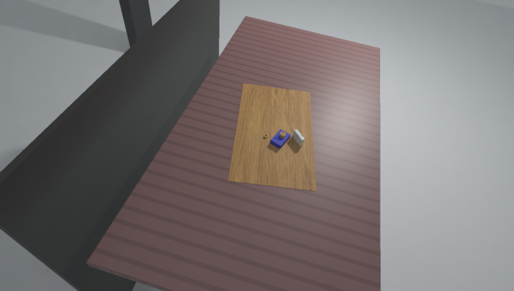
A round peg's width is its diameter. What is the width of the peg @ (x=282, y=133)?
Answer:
0.021 m
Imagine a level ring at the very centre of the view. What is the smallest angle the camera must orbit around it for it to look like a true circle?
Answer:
41 degrees
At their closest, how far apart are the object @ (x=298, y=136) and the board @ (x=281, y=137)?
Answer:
0.013 m
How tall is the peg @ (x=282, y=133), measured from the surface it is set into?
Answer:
0.011 m
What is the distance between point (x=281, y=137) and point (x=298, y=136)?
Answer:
0.058 m
